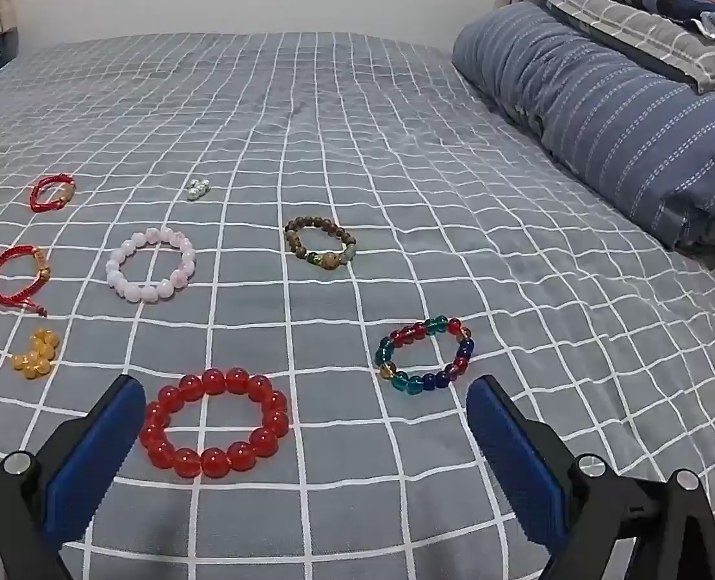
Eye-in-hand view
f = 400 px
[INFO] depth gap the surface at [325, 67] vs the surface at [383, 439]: 656 mm
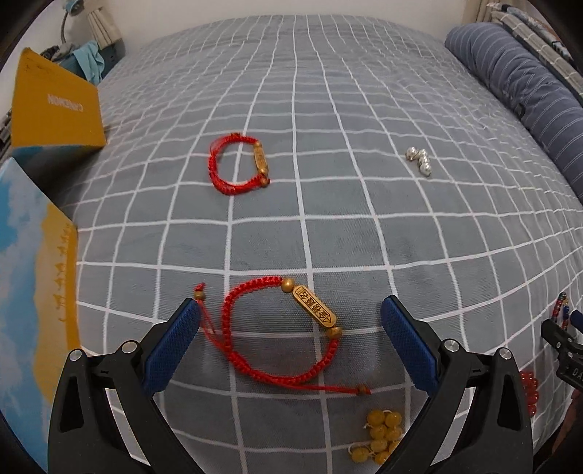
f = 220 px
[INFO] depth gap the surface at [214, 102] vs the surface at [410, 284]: 130 mm
